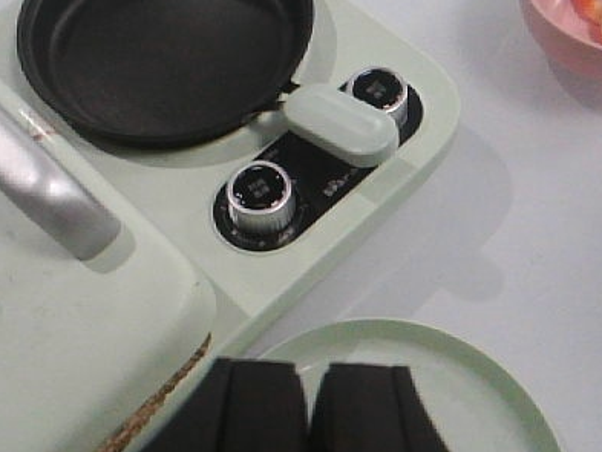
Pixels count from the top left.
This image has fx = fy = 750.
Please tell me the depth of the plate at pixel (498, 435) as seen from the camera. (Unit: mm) 381 mm
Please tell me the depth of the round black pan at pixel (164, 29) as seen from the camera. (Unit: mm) 448 mm
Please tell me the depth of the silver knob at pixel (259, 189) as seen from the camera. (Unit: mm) 365 mm
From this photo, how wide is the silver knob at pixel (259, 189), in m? 0.031 m
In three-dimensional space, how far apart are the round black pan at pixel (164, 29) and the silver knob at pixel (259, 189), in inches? 5.7 in
